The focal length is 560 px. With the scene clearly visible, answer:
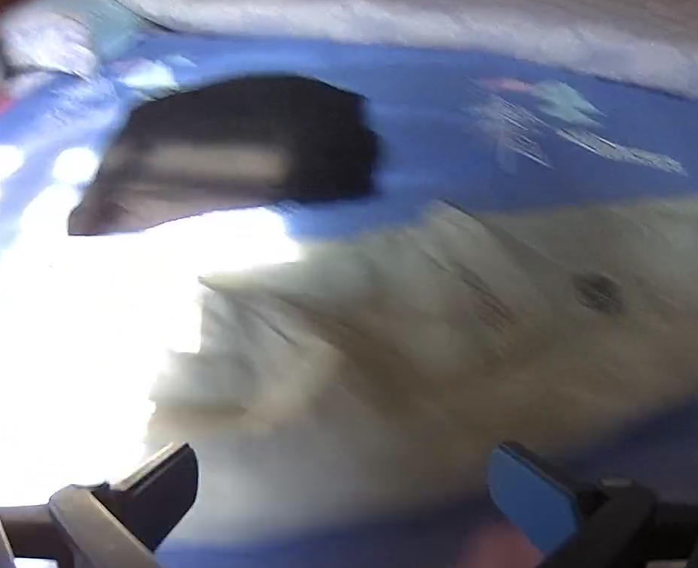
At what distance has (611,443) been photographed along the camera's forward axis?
1.040ft

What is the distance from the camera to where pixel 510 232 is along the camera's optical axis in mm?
403

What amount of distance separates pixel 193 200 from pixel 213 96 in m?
0.159

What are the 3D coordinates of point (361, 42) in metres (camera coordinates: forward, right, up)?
(0.889, 0.021, 0.410)

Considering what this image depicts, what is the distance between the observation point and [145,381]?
0.354 meters

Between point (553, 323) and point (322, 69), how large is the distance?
1.961 feet

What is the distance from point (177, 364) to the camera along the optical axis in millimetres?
367

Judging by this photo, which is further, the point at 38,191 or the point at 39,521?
the point at 38,191

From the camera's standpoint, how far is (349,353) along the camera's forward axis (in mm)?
336

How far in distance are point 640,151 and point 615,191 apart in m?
0.144

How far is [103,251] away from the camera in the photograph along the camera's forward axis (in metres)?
0.462

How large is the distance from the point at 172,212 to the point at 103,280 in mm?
95

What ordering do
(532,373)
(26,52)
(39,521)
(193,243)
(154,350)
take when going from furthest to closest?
1. (26,52)
2. (193,243)
3. (154,350)
4. (532,373)
5. (39,521)

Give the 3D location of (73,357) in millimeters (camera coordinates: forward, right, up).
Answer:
(369, -199, -51)

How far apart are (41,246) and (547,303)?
438 mm

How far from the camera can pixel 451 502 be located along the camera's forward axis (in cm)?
28.9

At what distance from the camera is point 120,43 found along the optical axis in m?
0.928

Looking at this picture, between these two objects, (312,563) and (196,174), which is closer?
(312,563)

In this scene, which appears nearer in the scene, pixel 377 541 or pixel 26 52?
pixel 377 541

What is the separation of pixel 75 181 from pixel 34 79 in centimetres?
45.1

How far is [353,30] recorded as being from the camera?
886 millimetres

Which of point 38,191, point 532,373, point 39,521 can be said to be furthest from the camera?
point 38,191

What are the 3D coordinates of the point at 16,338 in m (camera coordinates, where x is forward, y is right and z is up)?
(0.381, -0.259, -0.039)
